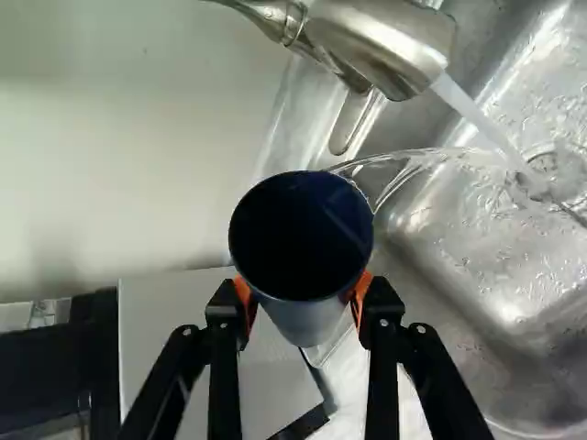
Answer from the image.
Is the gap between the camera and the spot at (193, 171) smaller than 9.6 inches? No.
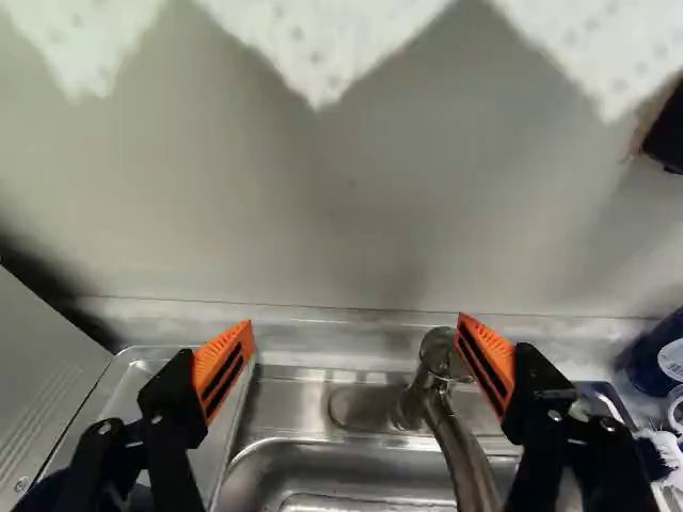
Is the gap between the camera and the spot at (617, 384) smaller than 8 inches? No.
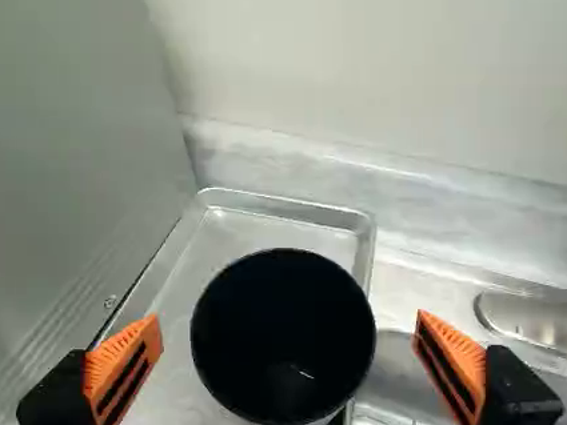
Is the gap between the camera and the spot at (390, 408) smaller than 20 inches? Yes.
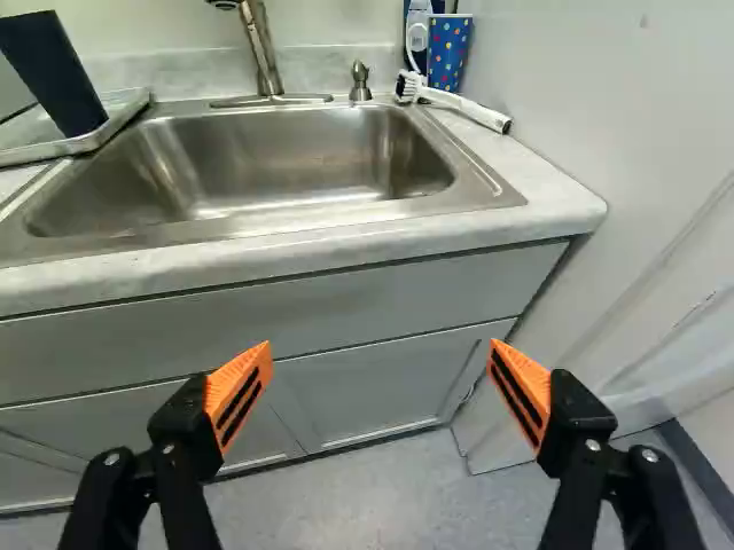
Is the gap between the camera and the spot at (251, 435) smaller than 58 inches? Yes.
